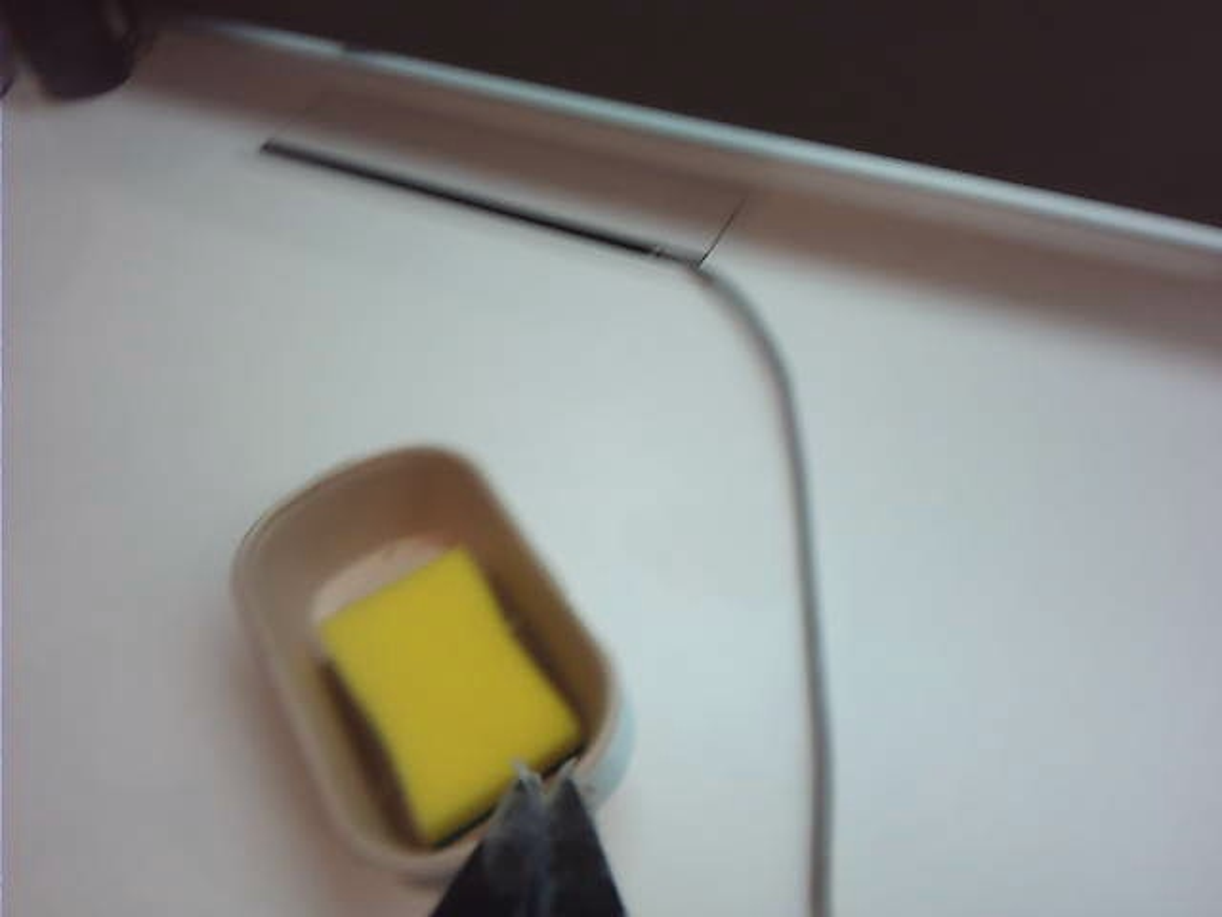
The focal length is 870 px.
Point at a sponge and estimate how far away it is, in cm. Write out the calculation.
Position in the image: (455, 702)
Edges: (375, 733), (525, 654)
Size in the image = √((525 − 375)² + (733 − 654)²) = 170 px
Real size ≈ 6.4 cm
Depth = focal length × real size ÷ size in the image = 870 × 6.4 ÷ 170 = 32.8 cm
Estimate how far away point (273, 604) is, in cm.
37.6
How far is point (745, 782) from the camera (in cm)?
35.0
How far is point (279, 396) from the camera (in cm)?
50.8
